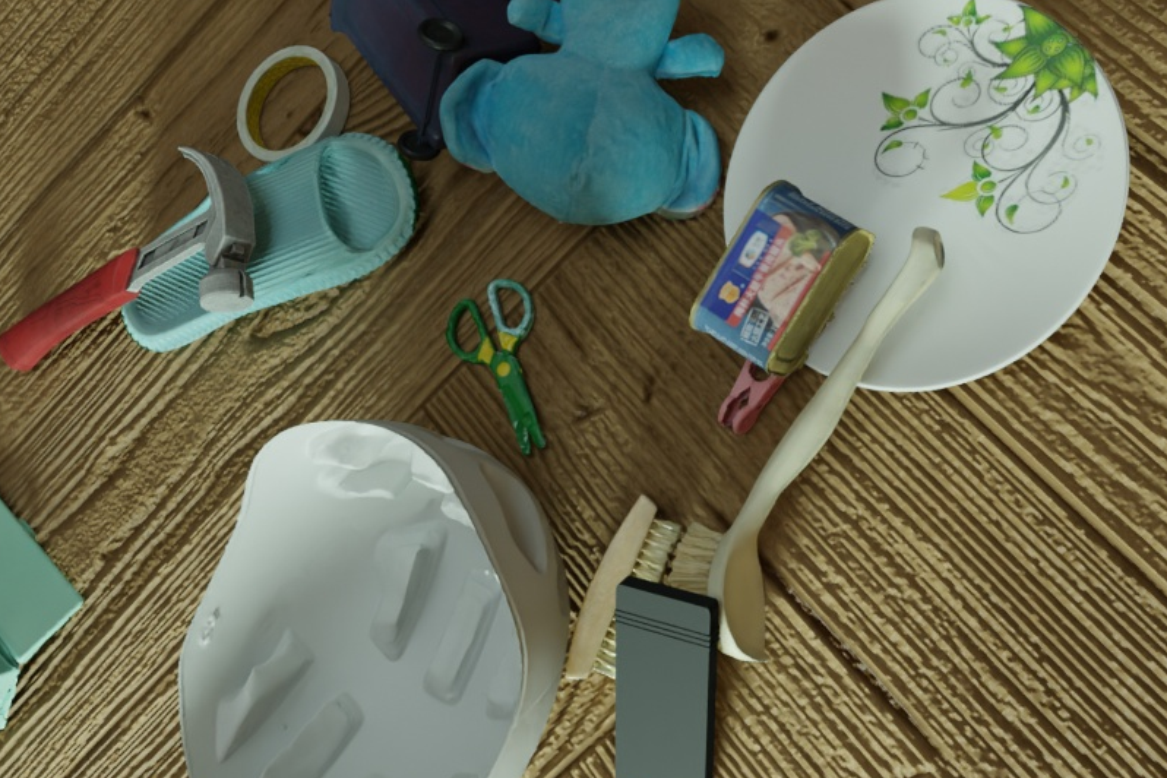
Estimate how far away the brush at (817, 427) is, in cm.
74.7
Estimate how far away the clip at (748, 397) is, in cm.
79.8
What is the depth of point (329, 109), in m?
1.014
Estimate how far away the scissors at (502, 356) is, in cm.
88.6
